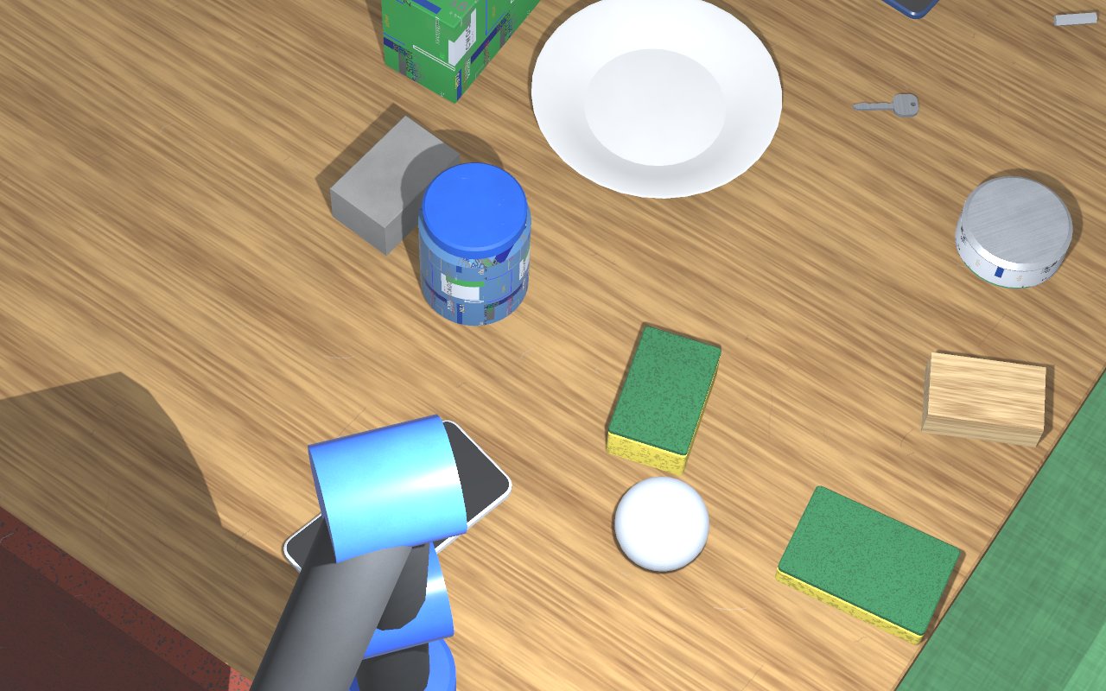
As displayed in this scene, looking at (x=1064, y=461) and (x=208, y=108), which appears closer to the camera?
(x=208, y=108)

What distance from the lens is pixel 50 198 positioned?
5.734 feet

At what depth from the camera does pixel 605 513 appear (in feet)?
5.362

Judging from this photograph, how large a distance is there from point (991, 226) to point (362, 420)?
49.8cm

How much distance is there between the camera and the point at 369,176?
5.631 feet

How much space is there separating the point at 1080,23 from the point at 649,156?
382 millimetres

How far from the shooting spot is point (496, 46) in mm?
1816

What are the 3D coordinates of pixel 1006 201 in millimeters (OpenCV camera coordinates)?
(346, -110, 1732)

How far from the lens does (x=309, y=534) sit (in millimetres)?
1610

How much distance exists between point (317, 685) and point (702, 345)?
0.543m

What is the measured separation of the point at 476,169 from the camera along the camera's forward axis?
1.641m

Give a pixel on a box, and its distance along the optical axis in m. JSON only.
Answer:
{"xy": [390, 184], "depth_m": 1.713}

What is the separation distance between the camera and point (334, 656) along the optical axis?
3.934 ft

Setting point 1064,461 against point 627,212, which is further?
point 1064,461

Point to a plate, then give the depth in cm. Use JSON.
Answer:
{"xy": [657, 96], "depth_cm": 180.6}

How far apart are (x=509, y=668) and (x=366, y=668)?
0.141 metres

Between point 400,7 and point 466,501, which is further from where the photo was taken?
point 400,7

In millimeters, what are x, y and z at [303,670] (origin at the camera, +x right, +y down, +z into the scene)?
(-132, 172, 1200)

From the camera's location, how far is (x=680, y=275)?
173.2 cm
